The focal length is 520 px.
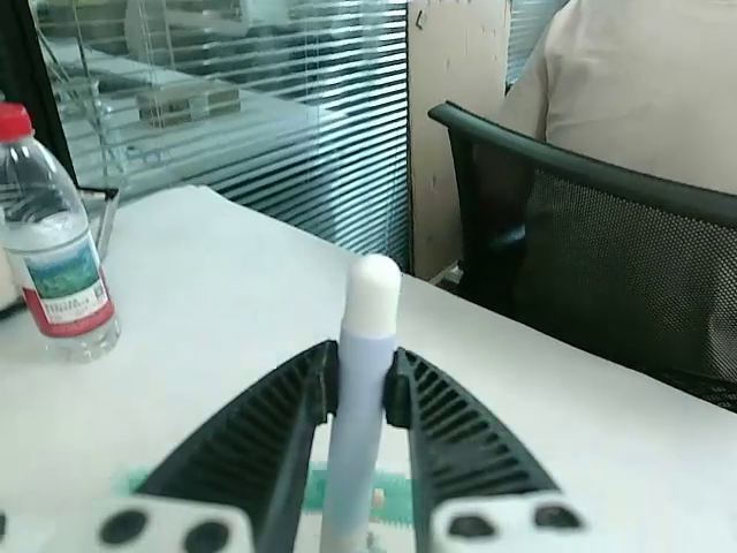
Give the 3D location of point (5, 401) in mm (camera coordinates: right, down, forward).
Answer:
(-288, 96, 399)

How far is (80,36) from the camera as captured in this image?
61.5 centimetres

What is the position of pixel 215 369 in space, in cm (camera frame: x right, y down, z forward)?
(-14.3, 8.0, 45.2)

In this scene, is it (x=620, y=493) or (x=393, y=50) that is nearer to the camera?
(x=620, y=493)

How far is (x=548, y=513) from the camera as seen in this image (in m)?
0.079

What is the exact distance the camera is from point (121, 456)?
0.372m

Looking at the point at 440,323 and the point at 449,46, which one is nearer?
the point at 440,323

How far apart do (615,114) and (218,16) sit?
0.565 m

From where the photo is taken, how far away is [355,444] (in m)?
0.140

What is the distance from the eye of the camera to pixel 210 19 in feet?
2.449

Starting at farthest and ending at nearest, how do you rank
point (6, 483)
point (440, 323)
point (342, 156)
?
1. point (342, 156)
2. point (440, 323)
3. point (6, 483)

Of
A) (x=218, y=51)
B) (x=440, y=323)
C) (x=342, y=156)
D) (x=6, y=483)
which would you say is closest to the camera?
(x=6, y=483)

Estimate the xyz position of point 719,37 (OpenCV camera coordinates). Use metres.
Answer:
(0.316, -0.223, 0.482)

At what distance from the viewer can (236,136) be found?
2.786 feet

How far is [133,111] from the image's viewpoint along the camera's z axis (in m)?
0.697

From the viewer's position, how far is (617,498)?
1.216 ft

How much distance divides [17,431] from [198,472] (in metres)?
0.384

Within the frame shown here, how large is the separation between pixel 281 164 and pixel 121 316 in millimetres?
519

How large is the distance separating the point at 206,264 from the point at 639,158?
1.562 feet

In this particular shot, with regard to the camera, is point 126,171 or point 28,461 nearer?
point 28,461

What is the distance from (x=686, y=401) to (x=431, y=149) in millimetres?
782

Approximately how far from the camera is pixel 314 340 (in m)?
0.492

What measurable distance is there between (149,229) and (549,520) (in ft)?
2.125
